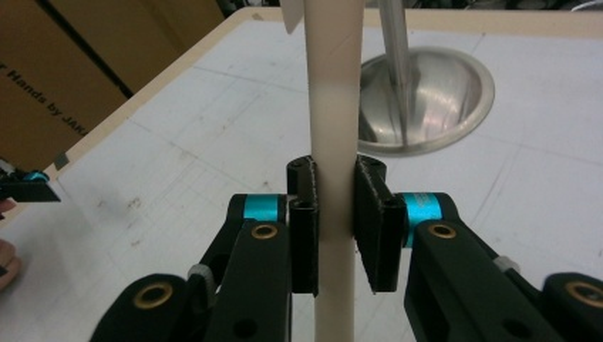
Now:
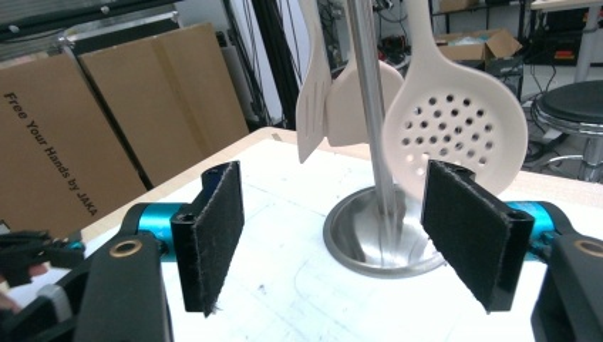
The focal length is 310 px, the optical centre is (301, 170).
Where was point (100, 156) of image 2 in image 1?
[71, 74]
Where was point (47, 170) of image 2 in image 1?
[19, 97]
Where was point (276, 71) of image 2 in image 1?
out of view
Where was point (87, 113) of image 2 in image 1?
[36, 23]
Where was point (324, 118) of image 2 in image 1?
out of view
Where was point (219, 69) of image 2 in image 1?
out of view
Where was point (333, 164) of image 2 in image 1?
hidden
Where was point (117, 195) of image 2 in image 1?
[104, 115]
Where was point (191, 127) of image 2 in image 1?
[162, 27]
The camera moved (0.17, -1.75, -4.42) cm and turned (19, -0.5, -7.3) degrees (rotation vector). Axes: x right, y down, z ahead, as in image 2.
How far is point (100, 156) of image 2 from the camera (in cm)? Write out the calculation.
Match in image 1: (71, 74)
Lens distortion: small
With the camera's turn undone = (71, 74) rotated by (-19, 0.5, 7.3) degrees = (95, 154)
Parallax in x = 95 - 100 = -5 px, too small to triangulate
Estimated depth: about 166.6 cm
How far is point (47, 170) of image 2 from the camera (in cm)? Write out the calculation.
Match in image 1: (19, 97)
Lens distortion: small
With the camera's turn undone = (19, 97) rotated by (-19, 0.5, 7.3) degrees = (39, 168)
Parallax in x = 39 - 47 = -8 px, too small to triangulate
Estimated depth: about 153.3 cm
